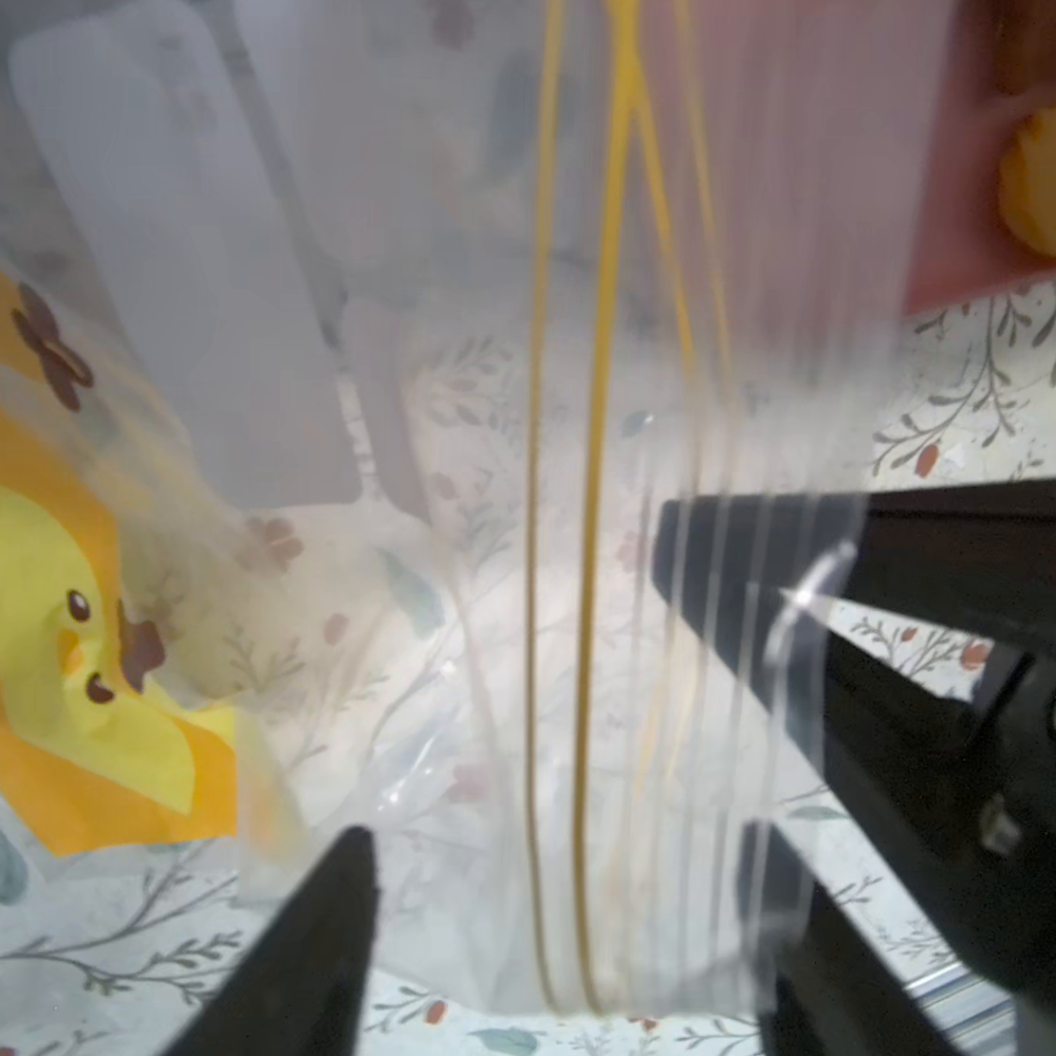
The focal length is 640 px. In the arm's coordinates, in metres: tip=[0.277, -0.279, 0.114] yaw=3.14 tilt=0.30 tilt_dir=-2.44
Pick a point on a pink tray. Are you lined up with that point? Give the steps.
Pink tray: pixel (967, 254)
Where the gripper would land: (477, 588)
Offset right in the image ≈ 0.146 m
Offset up in the image ≈ 0.087 m
Image right, in the arm's axes = (cos(yaw), sin(yaw)) = (cos(3.14), sin(3.14)) = (-1.000, 0.002)
Image up, in the arm's axes = (-sin(yaw), cos(yaw)) = (-0.002, -1.000)
Move = offset right × image right + offset up × image up = 0.146 × (-1.000, 0.002) + 0.087 × (-0.002, -1.000) = (-0.146, -0.087) m
Target = tip + move = (0.277, -0.279) + (-0.146, -0.087) = (0.131, -0.366) m
Length of the move = √((-0.146)² + (-0.087)²) = 0.170 m
Lined up (within 0.02 m)? 0.170 ≥ 0.02, so no
